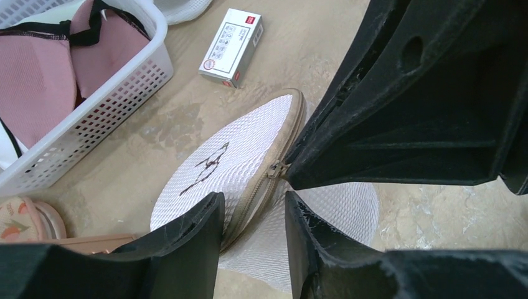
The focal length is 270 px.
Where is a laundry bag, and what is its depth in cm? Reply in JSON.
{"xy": [233, 166], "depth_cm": 15.5}
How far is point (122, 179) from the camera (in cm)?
40.0
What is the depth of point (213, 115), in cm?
40.2
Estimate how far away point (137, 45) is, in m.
0.391
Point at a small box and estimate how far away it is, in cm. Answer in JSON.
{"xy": [224, 65], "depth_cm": 37.9}
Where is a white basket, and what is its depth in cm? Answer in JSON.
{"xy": [76, 136], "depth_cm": 35.8}
